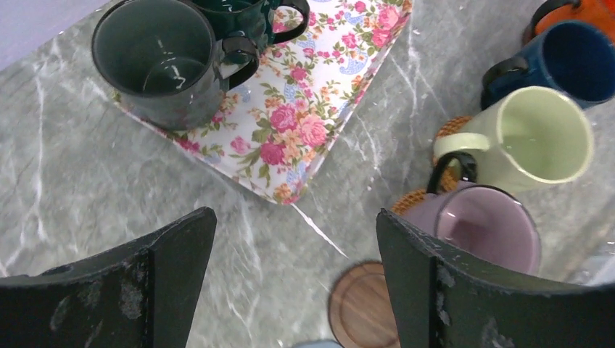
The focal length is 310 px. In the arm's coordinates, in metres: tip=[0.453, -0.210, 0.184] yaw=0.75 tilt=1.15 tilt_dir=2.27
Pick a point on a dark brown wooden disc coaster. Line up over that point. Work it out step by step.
Dark brown wooden disc coaster: pixel (362, 319)
Spot straight below the gripper: (281, 237)
Offset right in the image ~ 0.079 m
Offset up in the image ~ -0.076 m
Image right, in the arm's axes = (cos(yaw), sin(yaw)) = (cos(0.75), sin(0.75)) = (0.732, 0.682)
Image up, in the arm's axes = (-sin(yaw), cos(yaw)) = (-0.682, 0.732)
Move = offset right * image right + offset up * image up = 0.079 * (0.732, 0.682) + (-0.076) * (-0.682, 0.732) = (0.110, -0.002) m
Goal = tip + move = (0.453, -0.210) + (0.110, -0.002) = (0.563, -0.212) m
Distance to move = sqrt(0.110**2 + (-0.002)**2) = 0.110 m
Lined up before the move (within 0.02 m)? 0.110 >= 0.02, so no
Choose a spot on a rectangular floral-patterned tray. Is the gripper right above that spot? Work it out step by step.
Rectangular floral-patterned tray: pixel (265, 141)
Spot straight below the gripper: (281, 237)
Offset right in the image ~ -0.019 m
Offset up in the image ~ 0.097 m
Image right, in the arm's axes = (cos(yaw), sin(yaw)) = (cos(0.75), sin(0.75)) = (0.732, 0.682)
Image up, in the arm's axes = (-sin(yaw), cos(yaw)) = (-0.682, 0.732)
Move = offset right * image right + offset up * image up = -0.019 * (0.732, 0.682) + 0.097 * (-0.682, 0.732) = (-0.080, 0.058) m
Goal = tip + move = (0.453, -0.210) + (-0.080, 0.058) = (0.373, -0.152) m
Distance to move = sqrt((-0.080)**2 + 0.058**2) = 0.099 m
Lined up (within 0.02 m)? 0.099 >= 0.02, so no
